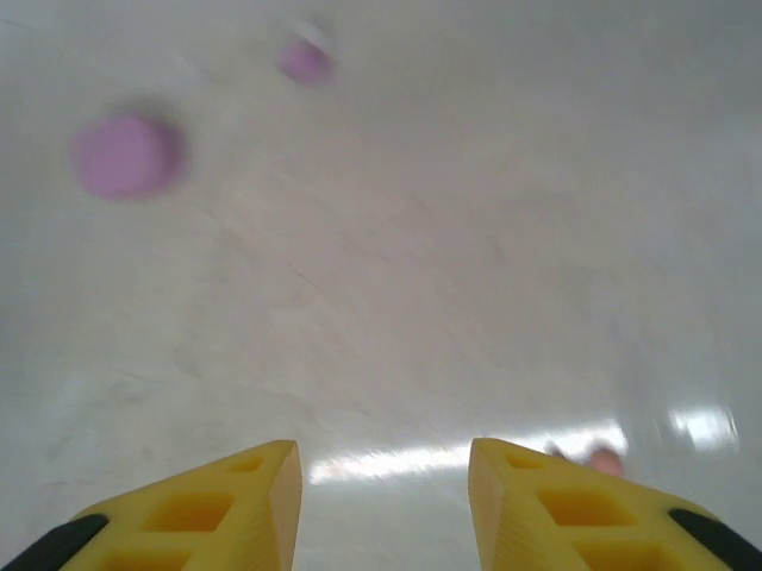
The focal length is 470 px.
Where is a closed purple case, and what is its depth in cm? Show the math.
Location: (126, 154)
Edge pixels: (74, 159), (185, 153)
Apparent size = sqrt((185 - 74)**2 + (159 - 153)**2) = 111 px
True size ~ 6.1 cm
Distance = focal length * true size / apparent size = 470 * 6.1 / 111 = 25.8 cm
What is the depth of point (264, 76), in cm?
23.8
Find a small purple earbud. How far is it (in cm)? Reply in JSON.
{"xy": [307, 60], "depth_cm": 22.6}
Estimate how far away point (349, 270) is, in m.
0.239
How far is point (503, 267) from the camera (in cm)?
21.5
